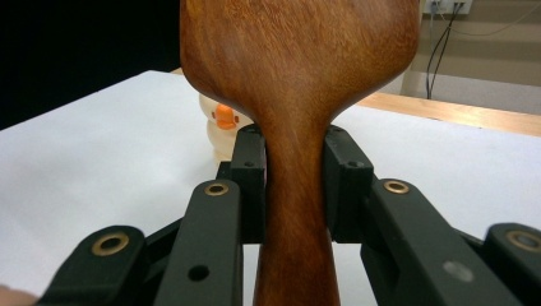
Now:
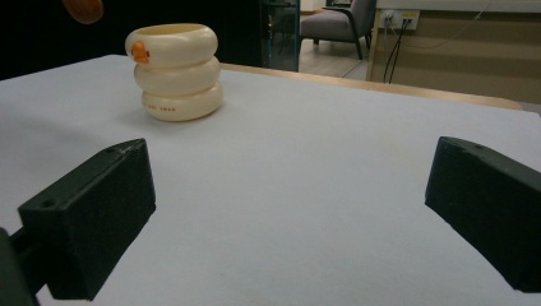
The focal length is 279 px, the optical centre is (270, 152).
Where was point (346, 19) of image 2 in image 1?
out of view
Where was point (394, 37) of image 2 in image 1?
[443, 24]
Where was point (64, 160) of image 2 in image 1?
hidden
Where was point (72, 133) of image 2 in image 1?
[137, 206]
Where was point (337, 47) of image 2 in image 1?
hidden
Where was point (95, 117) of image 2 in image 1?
[157, 178]
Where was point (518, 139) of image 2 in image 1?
out of view
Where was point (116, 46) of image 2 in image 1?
[146, 51]
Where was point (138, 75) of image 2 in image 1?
[217, 138]
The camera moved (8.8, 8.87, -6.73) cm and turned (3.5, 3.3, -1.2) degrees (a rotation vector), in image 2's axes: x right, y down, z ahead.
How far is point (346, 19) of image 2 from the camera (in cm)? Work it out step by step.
In image 1: out of view, so can't triangulate
Estimated depth ≈ 309.4 cm
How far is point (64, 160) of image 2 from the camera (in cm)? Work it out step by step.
In image 1: hidden, so can't triangulate
Estimated depth ≈ 27.4 cm
